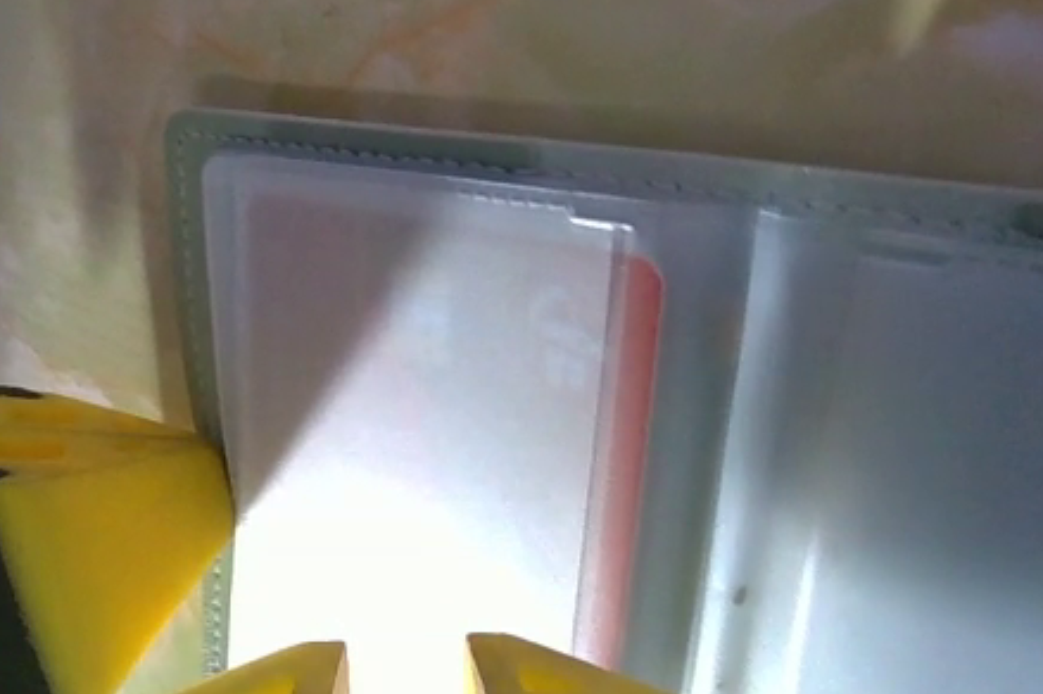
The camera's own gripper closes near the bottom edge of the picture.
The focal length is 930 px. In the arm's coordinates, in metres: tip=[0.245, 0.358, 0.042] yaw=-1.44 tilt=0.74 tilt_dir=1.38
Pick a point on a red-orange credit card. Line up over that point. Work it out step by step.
Red-orange credit card: at (640, 390)
Going straight down, the gripper lands at: (505, 611)
Gap right in the picture: about 0.016 m
Gap up in the picture: about 0.029 m
Picture right, in the arm's axes = (cos(yaw), sin(yaw)) = (cos(-1.44), sin(-1.44)) = (0.130, -0.991)
Picture up, in the arm's axes = (-sin(yaw), cos(yaw)) = (0.991, 0.130)
Move = gap right * picture right + gap up * picture up = 0.016 * (0.130, -0.991) + 0.029 * (0.991, 0.130) = (0.031, -0.012) m
Goal = tip + move = (0.245, 0.358) + (0.031, -0.012) = (0.276, 0.346) m
Length of the move = sqrt(0.031^2 + (-0.012)^2) = 0.033 m
Already lined up (within 0.02 m)? 0.033 >= 0.02, so no
